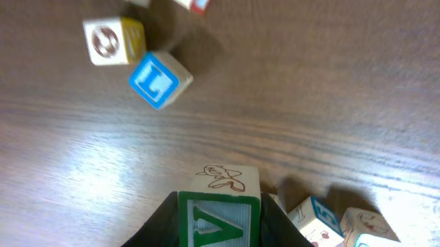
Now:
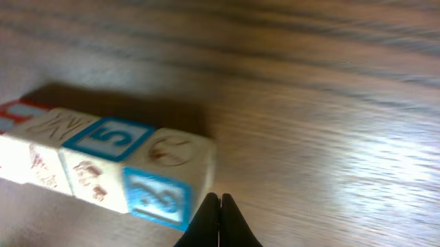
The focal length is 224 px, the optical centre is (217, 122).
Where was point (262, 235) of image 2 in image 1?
out of view
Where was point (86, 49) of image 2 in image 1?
[288, 167]
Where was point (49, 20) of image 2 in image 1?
[271, 152]
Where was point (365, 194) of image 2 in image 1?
out of view
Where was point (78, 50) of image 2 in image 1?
[283, 167]
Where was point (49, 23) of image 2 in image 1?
[270, 153]
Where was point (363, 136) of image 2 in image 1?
out of view
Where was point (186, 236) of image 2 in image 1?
on the gripper
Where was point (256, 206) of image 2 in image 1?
out of view
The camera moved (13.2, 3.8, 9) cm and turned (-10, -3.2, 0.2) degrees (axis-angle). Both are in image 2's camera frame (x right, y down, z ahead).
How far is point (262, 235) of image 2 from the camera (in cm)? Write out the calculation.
Match in image 1: out of view, so can't triangulate
Depth by eye ≈ 12.7 cm
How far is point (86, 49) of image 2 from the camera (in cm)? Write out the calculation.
Match in image 1: (288, 167)
Lens distortion: small
Corrected for the turn = (288, 167) rotated by (10, 3.2, -0.2) degrees = (301, 128)
Disparity in x = 301 - 86 = 215 px
Pixels from centre = 301 - 217 = 84 px
Depth = (focal length × move right - pixels from centre × move ahead) / disparity = (224 × 13.2 - 84 × 9) / 215 = (2956.8 - 756) / 215 = 2200.8 / 215 = 10.2 cm
